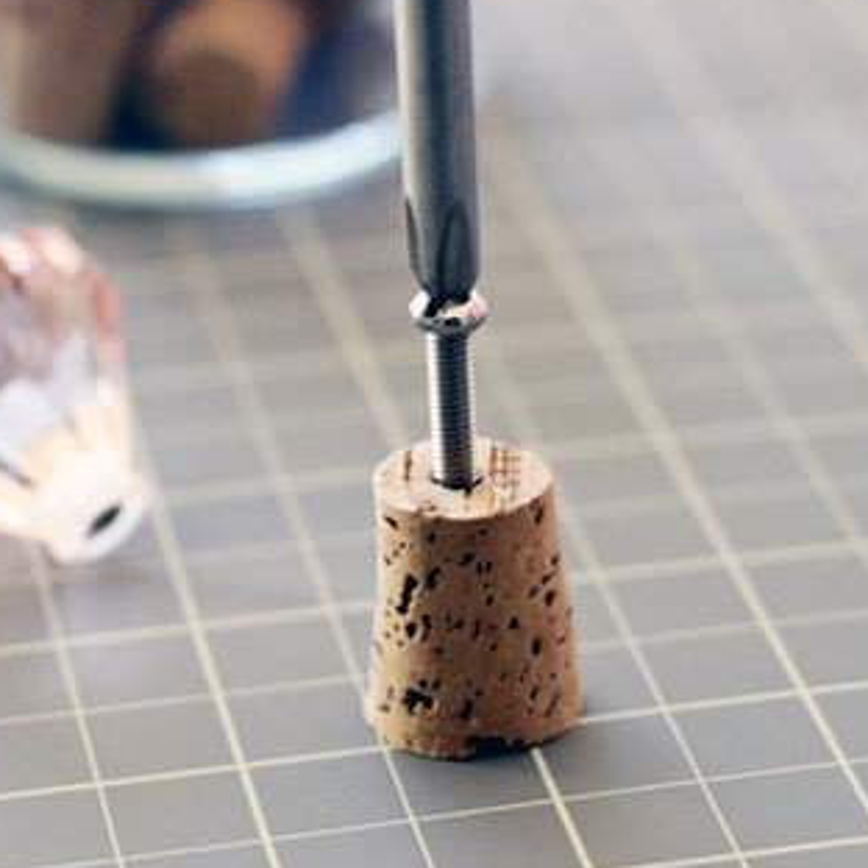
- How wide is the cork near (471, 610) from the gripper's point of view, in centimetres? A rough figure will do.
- 2 centimetres
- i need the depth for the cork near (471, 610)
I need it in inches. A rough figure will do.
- 19 inches
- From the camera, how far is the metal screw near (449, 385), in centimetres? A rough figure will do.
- 47 centimetres
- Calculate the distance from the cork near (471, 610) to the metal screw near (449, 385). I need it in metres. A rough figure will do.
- 0.03 metres
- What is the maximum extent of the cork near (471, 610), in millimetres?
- 33 millimetres
